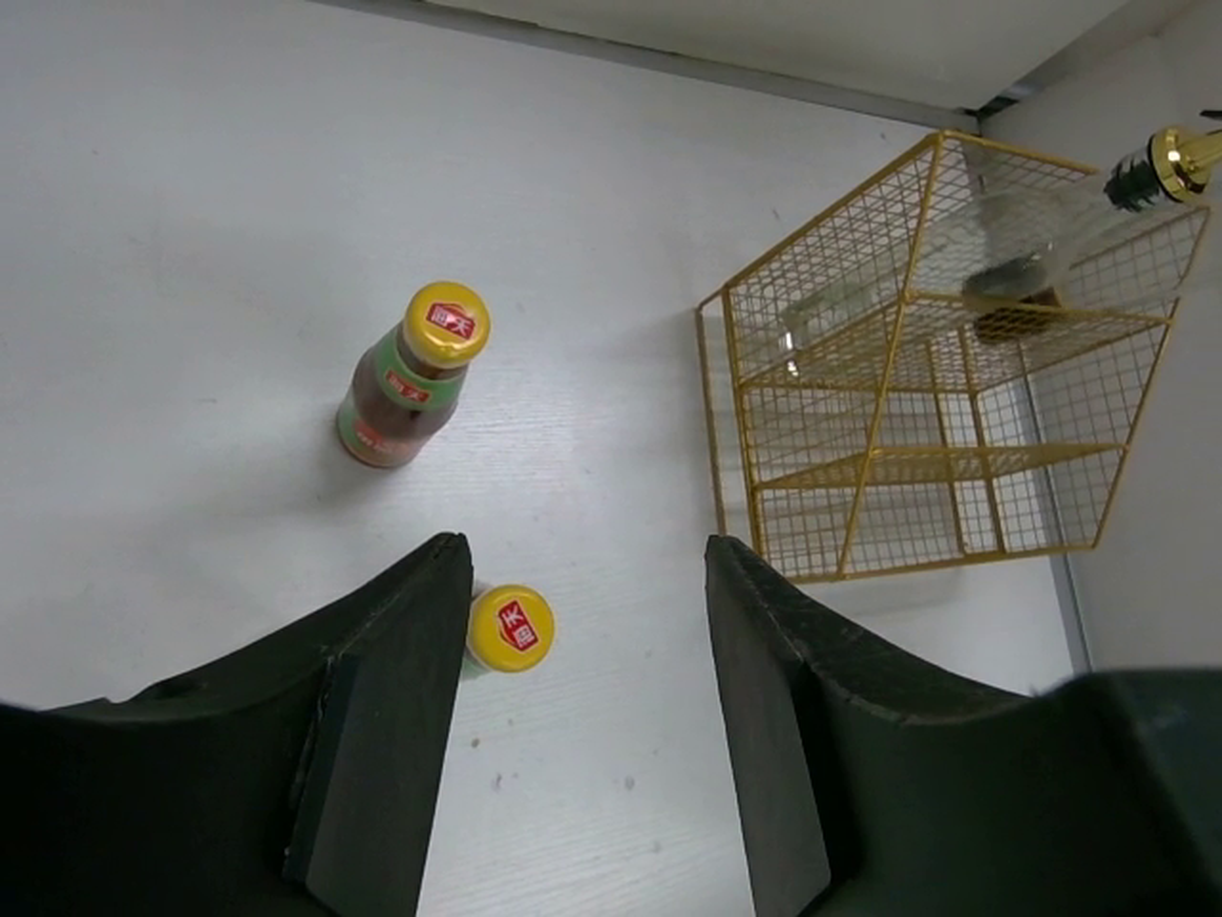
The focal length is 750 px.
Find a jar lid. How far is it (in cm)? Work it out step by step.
Pixel: (447, 323)
Edge pixels: (408, 305), (484, 343)
Apparent size = sqrt((484 - 408)^2 + (343 - 305)^2) = 85 px
Actual size: about 3.2 cm
Distance = focal length * actual size / apparent size = 750 * 3.2 / 85 = 28.2 cm
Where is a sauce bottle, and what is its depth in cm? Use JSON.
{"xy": [409, 377], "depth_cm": 31.9}
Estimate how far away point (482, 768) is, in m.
0.449
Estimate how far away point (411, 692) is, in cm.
10.6
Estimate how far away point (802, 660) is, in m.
0.082
